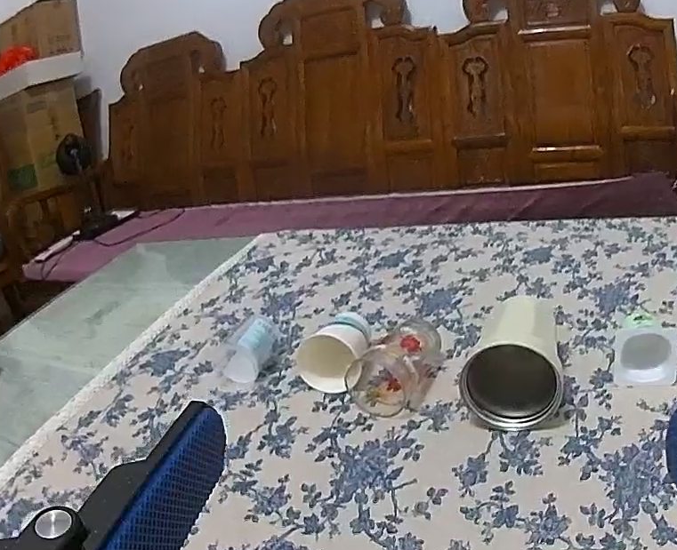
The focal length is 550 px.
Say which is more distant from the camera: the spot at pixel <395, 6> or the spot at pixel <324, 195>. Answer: The spot at pixel <324, 195>.
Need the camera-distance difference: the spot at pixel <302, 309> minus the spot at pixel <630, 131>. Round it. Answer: -2 feet.
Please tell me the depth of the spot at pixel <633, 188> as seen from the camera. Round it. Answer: 4 feet.
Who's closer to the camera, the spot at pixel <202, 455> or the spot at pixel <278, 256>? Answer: The spot at pixel <202, 455>.
